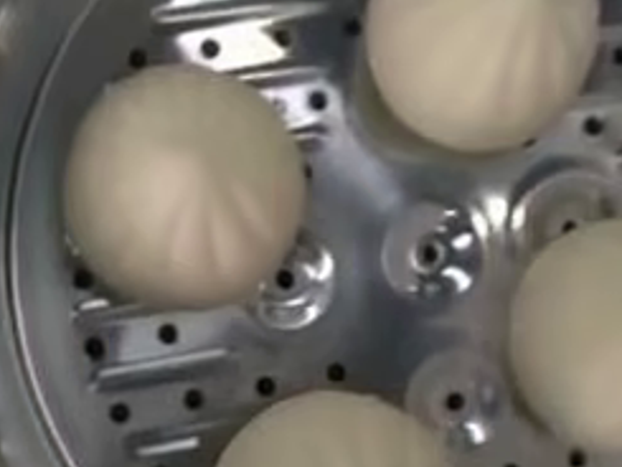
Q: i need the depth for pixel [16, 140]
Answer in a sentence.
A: It's 26 cm away.
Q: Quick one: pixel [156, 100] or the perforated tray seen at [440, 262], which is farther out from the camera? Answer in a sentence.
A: It would be the perforated tray seen at [440, 262].
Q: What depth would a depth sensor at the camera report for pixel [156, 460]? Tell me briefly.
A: 27 cm, roughly.
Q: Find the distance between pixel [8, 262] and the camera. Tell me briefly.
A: Depth: 26 cm.
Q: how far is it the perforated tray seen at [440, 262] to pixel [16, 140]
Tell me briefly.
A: ~14 cm
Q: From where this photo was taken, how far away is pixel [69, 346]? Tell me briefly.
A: Depth: 27 cm.
